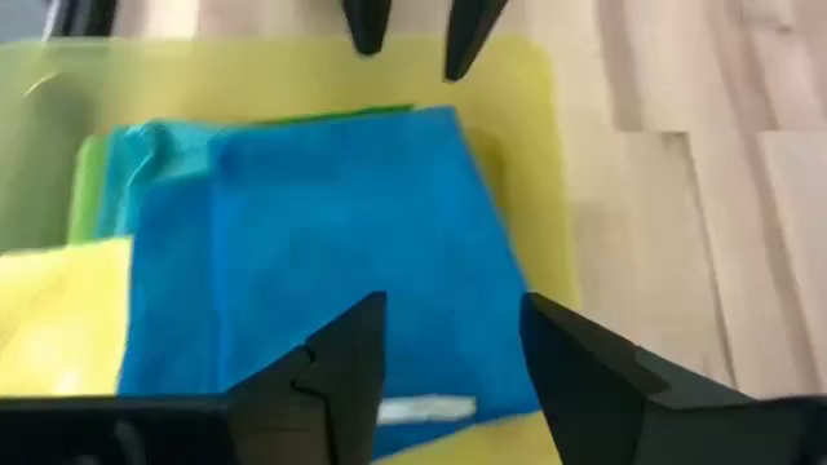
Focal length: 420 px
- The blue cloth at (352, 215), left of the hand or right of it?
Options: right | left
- left
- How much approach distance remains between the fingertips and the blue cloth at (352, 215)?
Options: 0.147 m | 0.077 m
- 0.077 m
